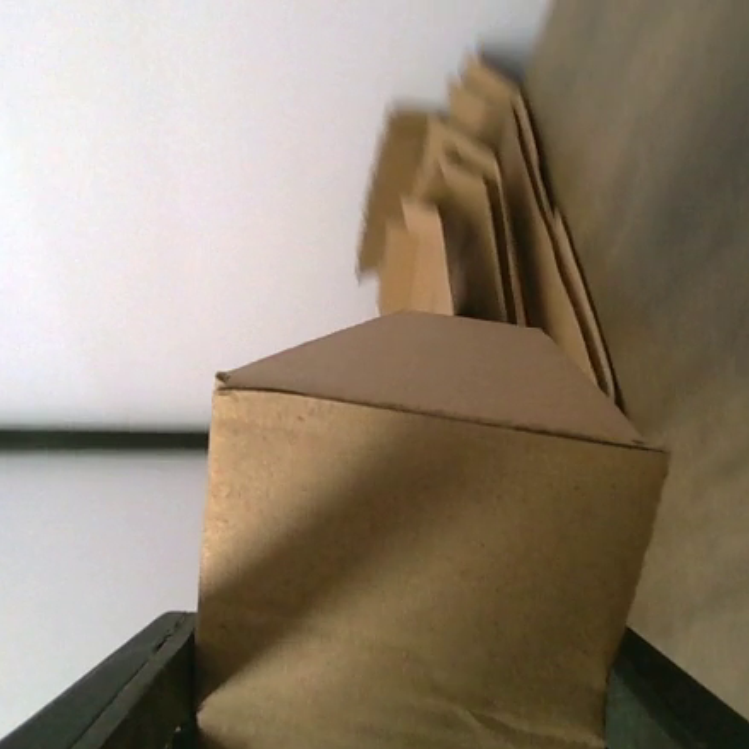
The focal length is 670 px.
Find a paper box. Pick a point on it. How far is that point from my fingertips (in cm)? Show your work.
Where the fingertips would meet: pixel (383, 649), depth ~ 9.5 cm
Paper box: pixel (430, 512), depth ~ 6.9 cm
Ahead = object depth - fingertip depth = 6.9 - 9.5 = -2.6 cm
Right of the fingertips ~ 0.5 cm
Down from the fingertips ~ -2.4 cm
Total distance = sqrt(ahead**2 + right**2 + down**2) = sqrt((-2.6)**2 + 0.5**2 + (-2.4)**2) = 3.6 cm
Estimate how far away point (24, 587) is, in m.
0.833
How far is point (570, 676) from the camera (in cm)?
7.1
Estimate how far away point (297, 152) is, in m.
0.582
